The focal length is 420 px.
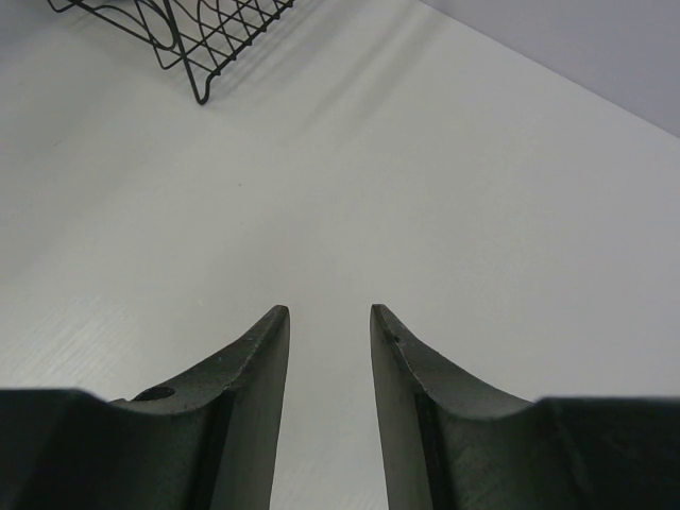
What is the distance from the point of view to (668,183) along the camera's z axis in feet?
1.42

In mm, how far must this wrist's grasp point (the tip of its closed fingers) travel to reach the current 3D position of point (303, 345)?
180

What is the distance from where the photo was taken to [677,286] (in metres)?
0.38

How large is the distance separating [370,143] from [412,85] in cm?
10.0

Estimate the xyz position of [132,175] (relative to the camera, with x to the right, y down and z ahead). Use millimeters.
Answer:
(-186, -74, 371)

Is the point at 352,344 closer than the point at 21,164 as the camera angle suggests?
Yes

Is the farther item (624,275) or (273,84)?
(273,84)

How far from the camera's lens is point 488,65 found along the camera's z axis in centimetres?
48.2

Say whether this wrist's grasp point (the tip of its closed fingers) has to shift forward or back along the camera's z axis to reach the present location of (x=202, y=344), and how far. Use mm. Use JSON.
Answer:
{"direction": "forward", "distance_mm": 165}

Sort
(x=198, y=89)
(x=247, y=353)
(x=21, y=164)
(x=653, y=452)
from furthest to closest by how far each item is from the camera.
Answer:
(x=198, y=89)
(x=21, y=164)
(x=247, y=353)
(x=653, y=452)

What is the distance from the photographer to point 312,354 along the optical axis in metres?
0.32

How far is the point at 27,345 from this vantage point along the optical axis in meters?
0.30

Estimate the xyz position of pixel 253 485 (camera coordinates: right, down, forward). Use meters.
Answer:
(-0.017, 0.046, 0.084)

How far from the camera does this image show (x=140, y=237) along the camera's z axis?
34.7 centimetres

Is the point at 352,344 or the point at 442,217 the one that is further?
the point at 442,217

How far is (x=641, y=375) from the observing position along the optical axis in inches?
13.29

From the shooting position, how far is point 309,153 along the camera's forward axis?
402 mm

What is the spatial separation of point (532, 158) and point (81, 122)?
44.7cm

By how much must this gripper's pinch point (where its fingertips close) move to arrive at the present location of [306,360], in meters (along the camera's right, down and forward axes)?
(-0.022, 0.057, 0.167)

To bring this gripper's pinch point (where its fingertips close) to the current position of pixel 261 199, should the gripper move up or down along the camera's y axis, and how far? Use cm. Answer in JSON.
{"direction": "up", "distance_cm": 7.4}

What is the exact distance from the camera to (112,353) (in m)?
0.30

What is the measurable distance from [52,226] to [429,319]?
322 mm

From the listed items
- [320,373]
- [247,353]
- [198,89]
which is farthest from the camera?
[198,89]

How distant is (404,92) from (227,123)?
0.626ft

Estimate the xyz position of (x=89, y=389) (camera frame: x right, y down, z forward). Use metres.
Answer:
(-0.178, 0.093, 0.293)

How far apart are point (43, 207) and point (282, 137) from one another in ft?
0.71

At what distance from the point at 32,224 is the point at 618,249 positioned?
522 mm
